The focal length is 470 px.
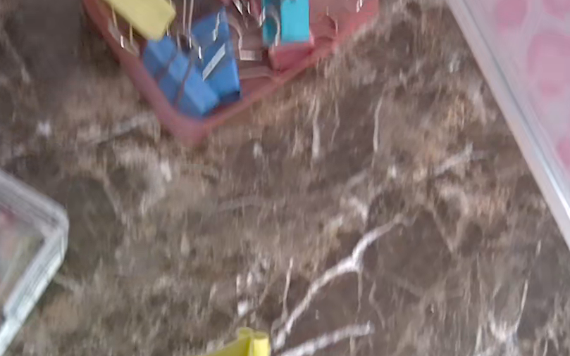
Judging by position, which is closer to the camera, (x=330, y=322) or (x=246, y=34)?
(x=330, y=322)

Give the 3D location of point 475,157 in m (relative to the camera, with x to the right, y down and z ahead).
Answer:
(0.158, -0.013, 0.416)

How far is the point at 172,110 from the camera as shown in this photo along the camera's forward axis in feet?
1.021

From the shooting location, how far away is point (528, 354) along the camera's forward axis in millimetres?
387

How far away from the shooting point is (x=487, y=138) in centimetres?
42.7

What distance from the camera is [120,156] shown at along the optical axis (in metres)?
0.301

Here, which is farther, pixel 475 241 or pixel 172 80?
pixel 475 241

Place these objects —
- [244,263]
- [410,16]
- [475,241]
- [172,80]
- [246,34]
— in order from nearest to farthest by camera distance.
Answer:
[172,80]
[244,263]
[246,34]
[475,241]
[410,16]

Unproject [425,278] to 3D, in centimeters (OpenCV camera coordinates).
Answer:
(10.8, 7.6, 36.7)

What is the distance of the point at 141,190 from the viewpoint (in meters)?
0.301

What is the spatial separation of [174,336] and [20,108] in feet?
0.527

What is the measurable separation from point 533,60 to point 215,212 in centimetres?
38.3

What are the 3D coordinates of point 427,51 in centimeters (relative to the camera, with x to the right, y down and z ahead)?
(11.7, -9.5, 42.4)

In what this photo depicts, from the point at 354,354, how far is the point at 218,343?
0.327 feet

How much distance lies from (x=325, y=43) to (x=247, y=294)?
18.3 cm

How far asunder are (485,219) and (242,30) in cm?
24.2

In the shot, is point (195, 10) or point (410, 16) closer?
point (195, 10)

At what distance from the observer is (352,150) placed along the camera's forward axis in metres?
0.371

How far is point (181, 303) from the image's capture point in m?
0.291

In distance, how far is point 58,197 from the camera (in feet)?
0.919

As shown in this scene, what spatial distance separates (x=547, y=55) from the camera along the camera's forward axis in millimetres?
507

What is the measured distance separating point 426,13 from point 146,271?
1.024 ft

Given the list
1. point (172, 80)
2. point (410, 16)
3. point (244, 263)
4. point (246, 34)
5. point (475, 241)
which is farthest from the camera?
point (410, 16)
